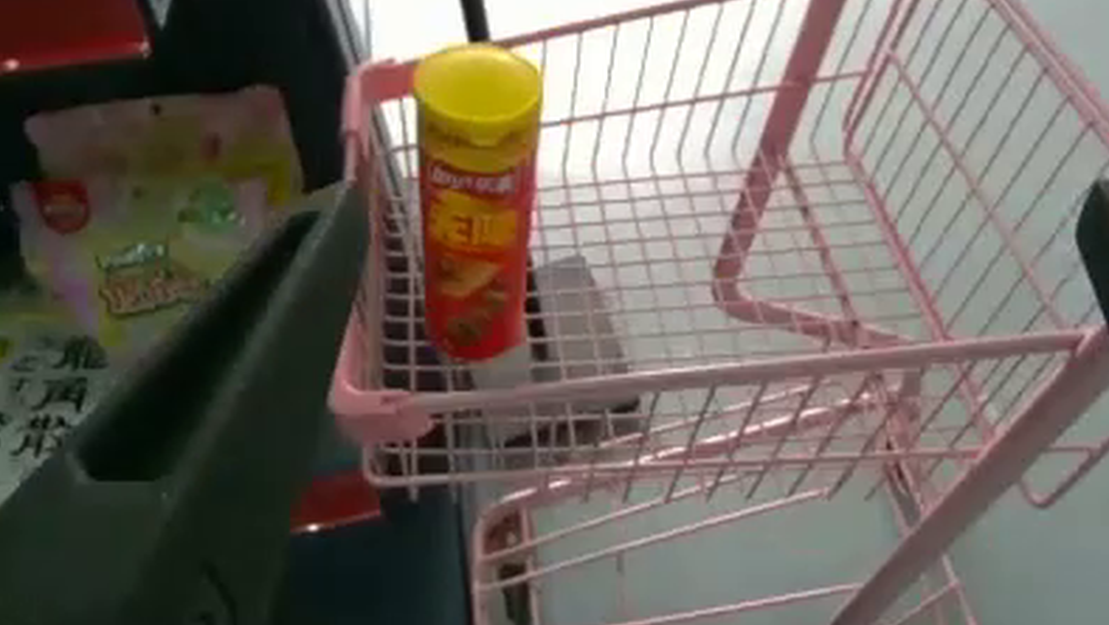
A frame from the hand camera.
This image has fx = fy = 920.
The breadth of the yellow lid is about 0.07 m.
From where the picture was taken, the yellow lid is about 0.49 m away.
